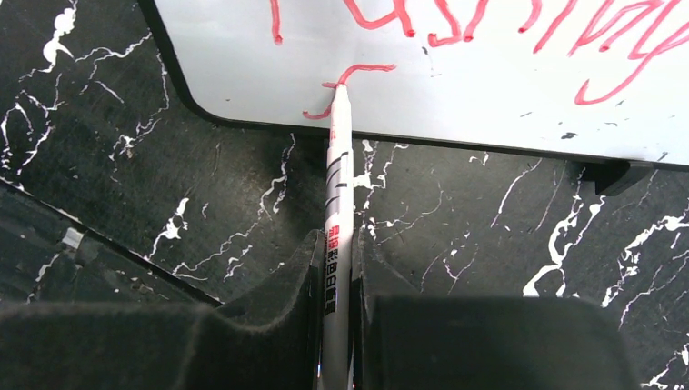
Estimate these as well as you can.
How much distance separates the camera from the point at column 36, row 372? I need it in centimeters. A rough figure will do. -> about 3cm
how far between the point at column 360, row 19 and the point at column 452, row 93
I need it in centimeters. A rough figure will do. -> about 5cm
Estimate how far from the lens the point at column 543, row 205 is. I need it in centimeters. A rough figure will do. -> about 24cm
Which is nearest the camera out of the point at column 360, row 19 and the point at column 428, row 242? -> the point at column 360, row 19
